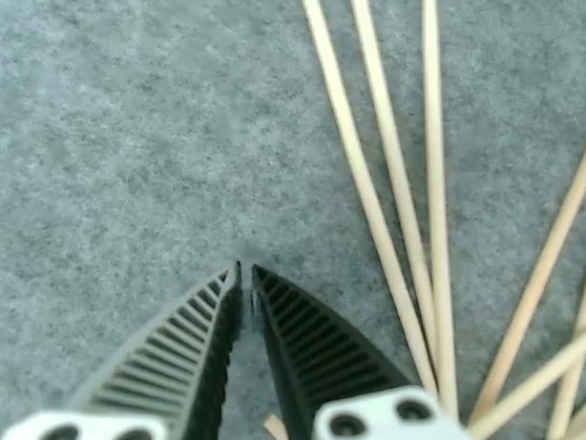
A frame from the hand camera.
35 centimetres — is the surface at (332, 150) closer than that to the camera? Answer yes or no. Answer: Yes
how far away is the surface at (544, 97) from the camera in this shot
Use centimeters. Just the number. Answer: 18.3
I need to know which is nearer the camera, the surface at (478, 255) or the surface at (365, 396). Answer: surface at (365, 396)
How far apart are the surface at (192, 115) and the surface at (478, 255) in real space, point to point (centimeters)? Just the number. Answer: 12.0
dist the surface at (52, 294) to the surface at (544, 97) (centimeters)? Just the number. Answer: 20.2
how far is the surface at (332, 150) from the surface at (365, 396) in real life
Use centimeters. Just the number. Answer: 10.0
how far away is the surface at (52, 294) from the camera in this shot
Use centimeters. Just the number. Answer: 13.5
